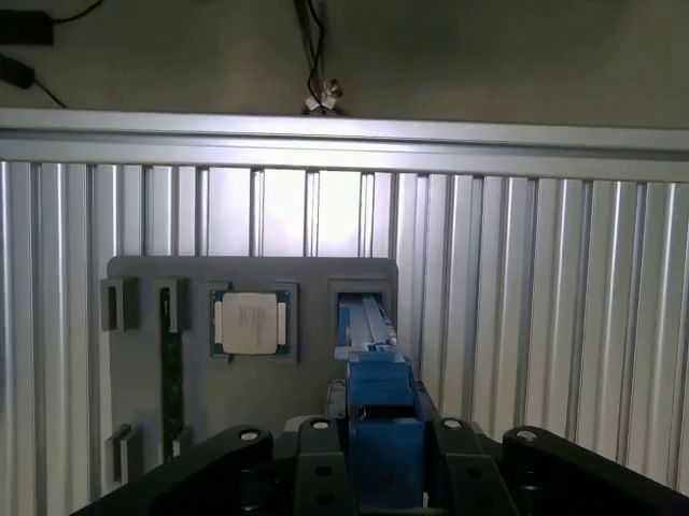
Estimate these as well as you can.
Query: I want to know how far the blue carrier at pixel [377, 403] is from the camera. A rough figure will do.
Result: Approximately 0.12 m.
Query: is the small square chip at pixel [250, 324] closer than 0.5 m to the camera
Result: Yes.
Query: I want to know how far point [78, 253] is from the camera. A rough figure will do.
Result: Approximately 0.30 m.
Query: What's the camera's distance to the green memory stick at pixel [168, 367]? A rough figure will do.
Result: Approximately 0.28 m.
